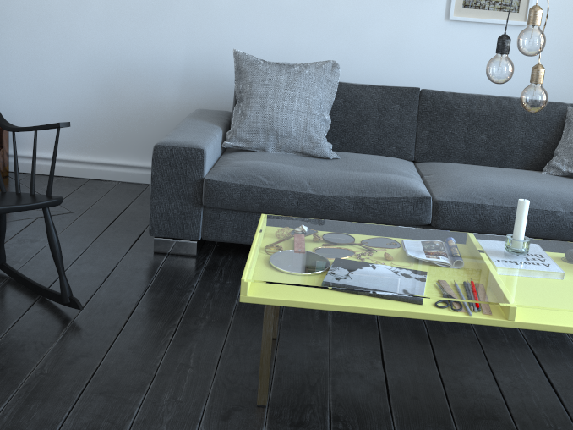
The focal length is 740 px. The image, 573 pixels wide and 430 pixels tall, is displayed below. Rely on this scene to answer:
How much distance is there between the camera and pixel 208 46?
408 cm

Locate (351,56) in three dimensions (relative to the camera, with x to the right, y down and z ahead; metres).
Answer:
(0.36, -0.87, 4.06)

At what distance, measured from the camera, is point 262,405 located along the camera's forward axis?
2.11m

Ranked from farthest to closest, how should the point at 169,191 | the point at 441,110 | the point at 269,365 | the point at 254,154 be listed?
the point at 441,110
the point at 254,154
the point at 169,191
the point at 269,365

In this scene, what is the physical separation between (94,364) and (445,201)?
154 cm

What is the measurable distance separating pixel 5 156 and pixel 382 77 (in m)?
2.15

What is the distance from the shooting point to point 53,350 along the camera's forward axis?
2.33 m

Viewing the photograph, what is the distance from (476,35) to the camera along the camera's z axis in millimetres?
3985

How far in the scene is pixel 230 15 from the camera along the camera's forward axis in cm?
403

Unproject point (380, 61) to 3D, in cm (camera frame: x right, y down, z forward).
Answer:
(52, -85, 405)

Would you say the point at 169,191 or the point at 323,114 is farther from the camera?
the point at 323,114

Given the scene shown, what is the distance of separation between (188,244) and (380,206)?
0.83 m

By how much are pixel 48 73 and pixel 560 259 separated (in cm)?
885

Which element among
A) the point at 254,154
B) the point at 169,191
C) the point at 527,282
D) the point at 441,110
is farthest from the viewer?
the point at 527,282

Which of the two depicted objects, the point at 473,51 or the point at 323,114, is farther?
the point at 473,51

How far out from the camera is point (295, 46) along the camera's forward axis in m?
4.05

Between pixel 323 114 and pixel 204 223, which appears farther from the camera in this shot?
pixel 323 114

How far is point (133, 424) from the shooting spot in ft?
6.50

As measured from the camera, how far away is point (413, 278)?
1115cm

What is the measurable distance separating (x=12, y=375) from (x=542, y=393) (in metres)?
1.58

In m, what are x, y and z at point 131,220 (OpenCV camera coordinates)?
(-0.75, 0.02, 3.63)

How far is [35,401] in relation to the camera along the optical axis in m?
2.05

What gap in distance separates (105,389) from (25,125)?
2.55m
